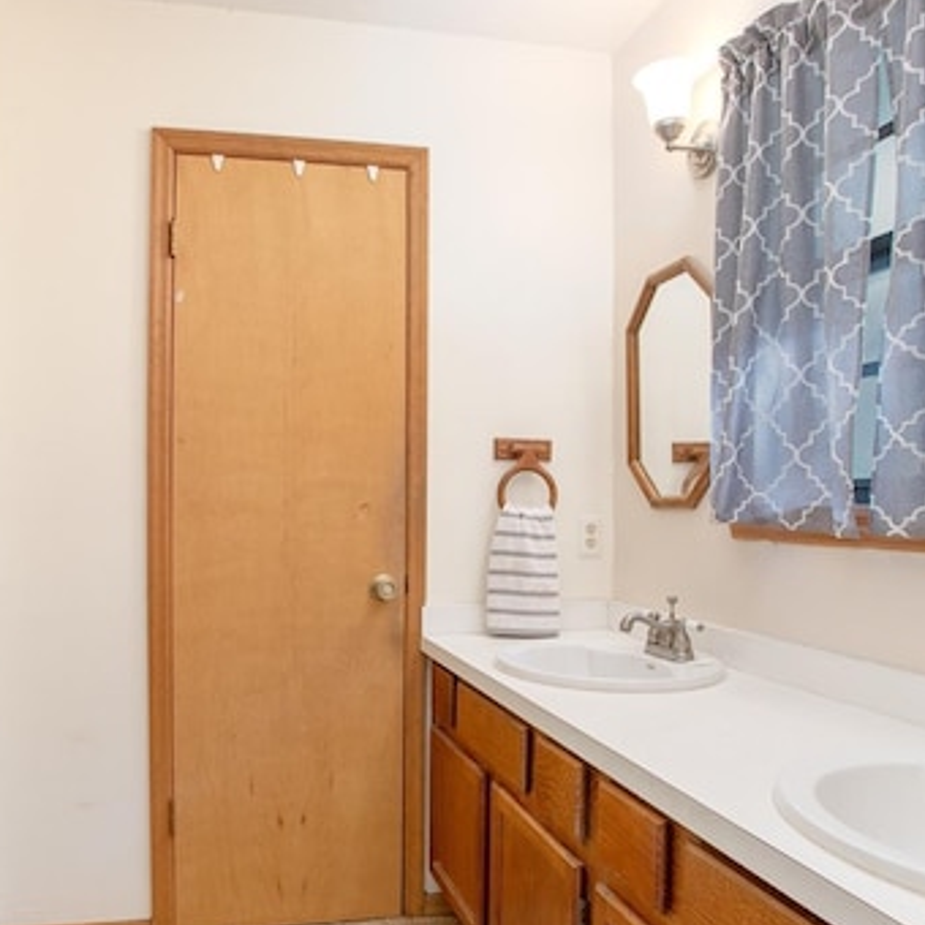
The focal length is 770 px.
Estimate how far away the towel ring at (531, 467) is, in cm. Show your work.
Endpoints: (495, 490), (558, 490)
Real size ~ 17.8 cm
Size in the image = 558 - 495 = 63 px
Distance from the camera = focal length * real size / size in the image = 770 * 17.8 / 63 = 217.6 cm
